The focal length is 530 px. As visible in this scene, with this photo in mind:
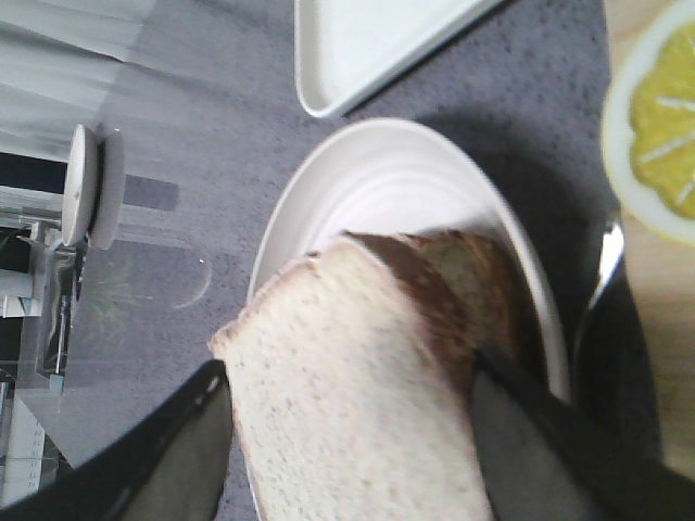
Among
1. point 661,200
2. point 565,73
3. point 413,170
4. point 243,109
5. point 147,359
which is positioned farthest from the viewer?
point 147,359

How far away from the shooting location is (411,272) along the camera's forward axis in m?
0.141

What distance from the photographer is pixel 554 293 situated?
161mm

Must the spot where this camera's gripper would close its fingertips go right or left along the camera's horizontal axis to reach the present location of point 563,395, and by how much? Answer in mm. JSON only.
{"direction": "right", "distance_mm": 50}

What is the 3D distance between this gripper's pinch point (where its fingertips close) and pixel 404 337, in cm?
2.7

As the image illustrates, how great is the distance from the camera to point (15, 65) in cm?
85.8

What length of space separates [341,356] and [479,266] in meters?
0.050

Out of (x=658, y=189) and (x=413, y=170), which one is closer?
(x=658, y=189)

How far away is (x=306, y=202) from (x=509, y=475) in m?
0.184

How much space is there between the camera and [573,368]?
5.84 inches

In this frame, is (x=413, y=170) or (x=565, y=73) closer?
(x=565, y=73)

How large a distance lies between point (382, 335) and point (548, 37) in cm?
11.3

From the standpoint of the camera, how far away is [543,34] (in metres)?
0.178

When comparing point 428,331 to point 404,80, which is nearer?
point 428,331

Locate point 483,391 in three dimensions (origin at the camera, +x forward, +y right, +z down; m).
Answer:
(0.104, 0.027, 0.028)

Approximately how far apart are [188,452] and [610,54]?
13.9 cm

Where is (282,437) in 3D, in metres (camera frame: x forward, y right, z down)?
(0.186, -0.021, 0.066)

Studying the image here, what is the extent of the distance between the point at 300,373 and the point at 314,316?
0.86 inches

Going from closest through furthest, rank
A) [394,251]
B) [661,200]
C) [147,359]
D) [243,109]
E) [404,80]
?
1. [661,200]
2. [394,251]
3. [404,80]
4. [243,109]
5. [147,359]

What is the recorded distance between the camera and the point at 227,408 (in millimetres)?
107

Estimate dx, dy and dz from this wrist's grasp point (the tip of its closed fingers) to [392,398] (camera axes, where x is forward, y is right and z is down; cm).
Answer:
(2.7, 1.0, 0.8)

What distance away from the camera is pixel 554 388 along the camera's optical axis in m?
0.131

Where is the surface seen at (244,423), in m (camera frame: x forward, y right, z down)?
(0.203, -0.038, 0.066)

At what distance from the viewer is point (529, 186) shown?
0.177 metres

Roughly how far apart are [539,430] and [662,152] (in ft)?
0.267

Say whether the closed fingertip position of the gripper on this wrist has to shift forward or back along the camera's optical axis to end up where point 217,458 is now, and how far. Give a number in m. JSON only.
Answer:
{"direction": "back", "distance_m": 0.017}

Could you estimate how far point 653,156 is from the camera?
12.8cm
